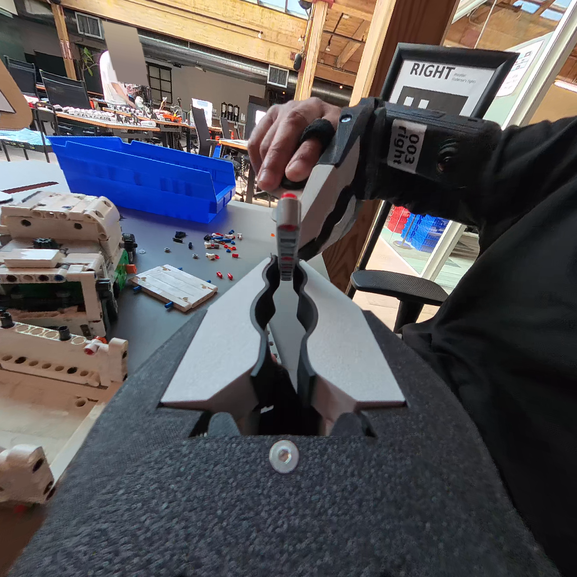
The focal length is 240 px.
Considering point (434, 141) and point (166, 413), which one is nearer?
point (166, 413)

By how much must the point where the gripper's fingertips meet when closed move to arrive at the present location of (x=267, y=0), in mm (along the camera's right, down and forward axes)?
(-420, -5780, 4712)

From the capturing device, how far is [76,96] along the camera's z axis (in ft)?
9.938

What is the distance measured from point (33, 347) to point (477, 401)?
0.419 m

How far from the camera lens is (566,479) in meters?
0.202

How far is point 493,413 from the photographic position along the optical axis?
0.869 feet

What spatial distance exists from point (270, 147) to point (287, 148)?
14 mm

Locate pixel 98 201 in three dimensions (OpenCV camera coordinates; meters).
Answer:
(-0.181, -0.082, 0.230)

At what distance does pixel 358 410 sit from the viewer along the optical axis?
2.47 inches

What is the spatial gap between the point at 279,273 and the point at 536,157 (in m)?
0.369

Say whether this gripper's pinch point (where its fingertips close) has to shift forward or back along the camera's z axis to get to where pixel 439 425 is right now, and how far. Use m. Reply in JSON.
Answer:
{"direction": "back", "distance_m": 0.094}

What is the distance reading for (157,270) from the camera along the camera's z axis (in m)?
0.313

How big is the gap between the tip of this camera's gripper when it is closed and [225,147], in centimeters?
334.6

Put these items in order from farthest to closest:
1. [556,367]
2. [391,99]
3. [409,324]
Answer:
[391,99]
[409,324]
[556,367]

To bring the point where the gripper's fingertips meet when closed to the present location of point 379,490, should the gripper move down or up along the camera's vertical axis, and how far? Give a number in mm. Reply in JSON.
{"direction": "down", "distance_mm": 52}

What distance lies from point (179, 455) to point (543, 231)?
1.315 feet

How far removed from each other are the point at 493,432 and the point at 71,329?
410 mm

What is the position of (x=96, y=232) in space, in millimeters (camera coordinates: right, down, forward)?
(-167, -49, 211)

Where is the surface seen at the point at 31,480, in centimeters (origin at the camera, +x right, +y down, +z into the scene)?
(-11.2, 8.4, 10.6)

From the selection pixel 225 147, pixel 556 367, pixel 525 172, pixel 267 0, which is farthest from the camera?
pixel 267 0

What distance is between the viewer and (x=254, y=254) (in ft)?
1.417

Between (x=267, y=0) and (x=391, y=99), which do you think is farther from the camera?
(x=267, y=0)

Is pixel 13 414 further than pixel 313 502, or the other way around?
pixel 13 414

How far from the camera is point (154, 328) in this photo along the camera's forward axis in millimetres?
240

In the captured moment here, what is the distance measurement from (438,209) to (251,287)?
1.276ft

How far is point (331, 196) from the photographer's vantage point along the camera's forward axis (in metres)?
0.155

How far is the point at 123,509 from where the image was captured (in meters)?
0.043
